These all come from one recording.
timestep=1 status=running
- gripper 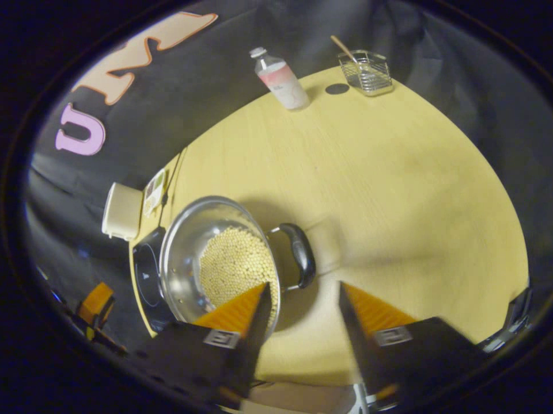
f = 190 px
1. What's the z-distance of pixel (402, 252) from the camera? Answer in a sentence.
Pixel (402, 252) sits about 6.8 inches away.
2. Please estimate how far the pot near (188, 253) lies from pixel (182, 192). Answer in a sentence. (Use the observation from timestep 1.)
I'd say 8.7 inches.
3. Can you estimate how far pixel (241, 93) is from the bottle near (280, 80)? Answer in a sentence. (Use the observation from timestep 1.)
That's roughly 8.7 inches.
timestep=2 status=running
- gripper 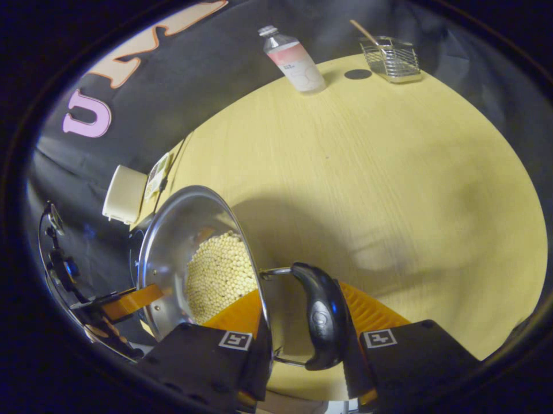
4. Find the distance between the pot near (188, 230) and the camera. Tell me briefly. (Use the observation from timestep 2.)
Somewhere near 9.8 inches.
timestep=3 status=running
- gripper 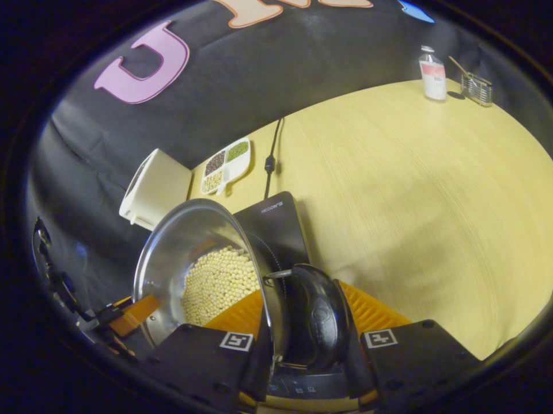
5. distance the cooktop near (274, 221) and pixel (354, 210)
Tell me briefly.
Best guess: 4.5 inches.
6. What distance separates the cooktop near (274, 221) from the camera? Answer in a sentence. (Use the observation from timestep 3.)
The depth is 9.6 inches.
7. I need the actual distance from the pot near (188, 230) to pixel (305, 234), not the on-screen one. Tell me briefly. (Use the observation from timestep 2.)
About 6.7 inches.
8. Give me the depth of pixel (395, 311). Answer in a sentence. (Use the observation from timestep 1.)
That's 3.0 inches.
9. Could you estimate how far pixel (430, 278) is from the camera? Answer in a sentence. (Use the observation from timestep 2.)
It's 4.4 inches away.
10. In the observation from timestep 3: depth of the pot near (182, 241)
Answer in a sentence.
The camera is 9.8 inches from the pot near (182, 241).
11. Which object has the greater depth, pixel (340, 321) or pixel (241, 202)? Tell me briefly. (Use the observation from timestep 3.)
Pixel (241, 202), I'd say.
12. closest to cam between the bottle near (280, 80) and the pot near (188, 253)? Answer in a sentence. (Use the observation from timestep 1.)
The bottle is closer.
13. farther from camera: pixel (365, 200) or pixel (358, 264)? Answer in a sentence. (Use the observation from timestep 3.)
Pixel (365, 200) is more distant.
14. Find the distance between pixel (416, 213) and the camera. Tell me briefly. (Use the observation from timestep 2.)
Looks like 5.5 inches.
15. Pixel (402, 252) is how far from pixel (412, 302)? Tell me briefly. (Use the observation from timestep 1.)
Approximately 2.9 inches.
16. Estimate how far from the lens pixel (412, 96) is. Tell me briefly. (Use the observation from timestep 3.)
11.2 inches.
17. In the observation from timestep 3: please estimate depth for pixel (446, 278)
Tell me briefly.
Around 5.1 inches.
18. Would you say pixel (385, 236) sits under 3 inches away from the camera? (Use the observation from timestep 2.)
No
